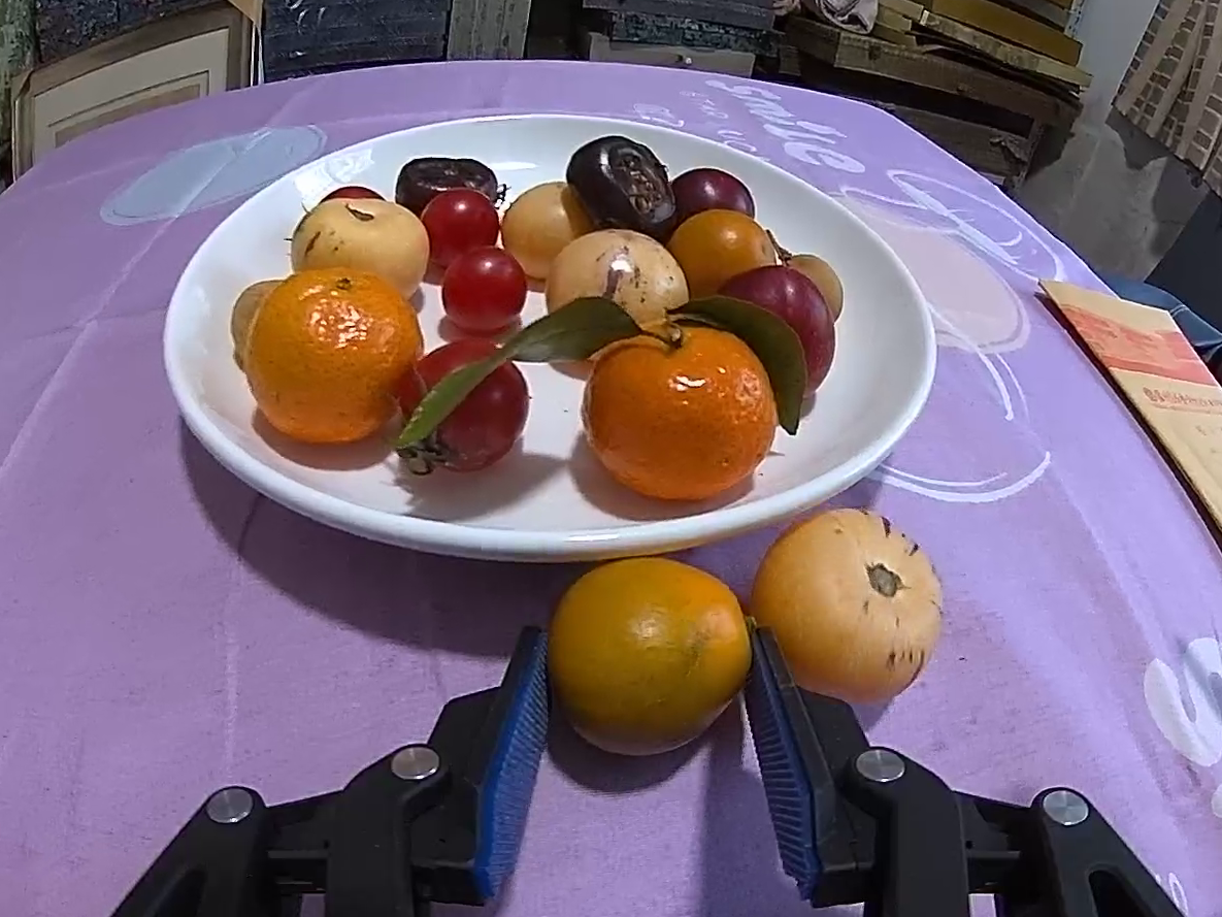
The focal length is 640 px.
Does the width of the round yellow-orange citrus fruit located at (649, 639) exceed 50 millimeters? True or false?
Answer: False.
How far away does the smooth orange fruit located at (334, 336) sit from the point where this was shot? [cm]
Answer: 13.3 centimeters, roughly.
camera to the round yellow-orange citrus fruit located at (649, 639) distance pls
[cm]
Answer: Maybe 10.6 centimeters.
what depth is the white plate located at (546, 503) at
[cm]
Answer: Roughly 15.5 centimeters.
